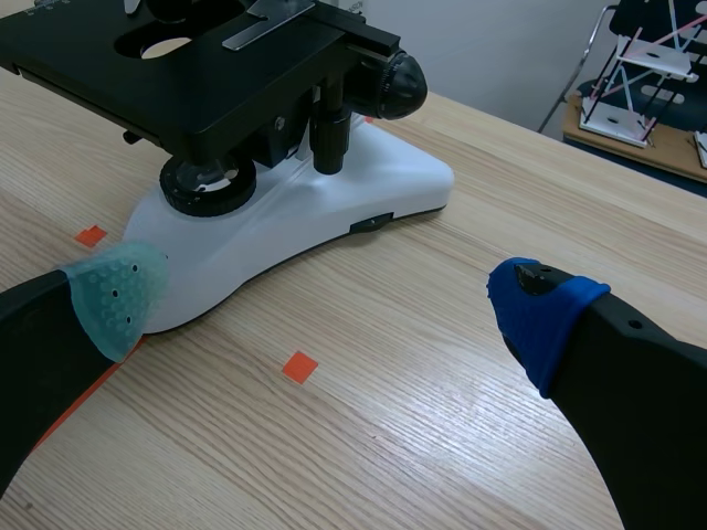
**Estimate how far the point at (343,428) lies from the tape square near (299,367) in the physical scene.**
2.1 inches.

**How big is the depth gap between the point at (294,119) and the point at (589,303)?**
8.6 inches.

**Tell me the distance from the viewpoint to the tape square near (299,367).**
12.0 inches.

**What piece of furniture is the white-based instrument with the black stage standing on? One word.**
Table

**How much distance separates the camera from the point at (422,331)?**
13.1 inches.

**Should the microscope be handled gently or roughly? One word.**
Gently

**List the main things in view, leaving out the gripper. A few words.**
microscope, wooden table, orange tape squares

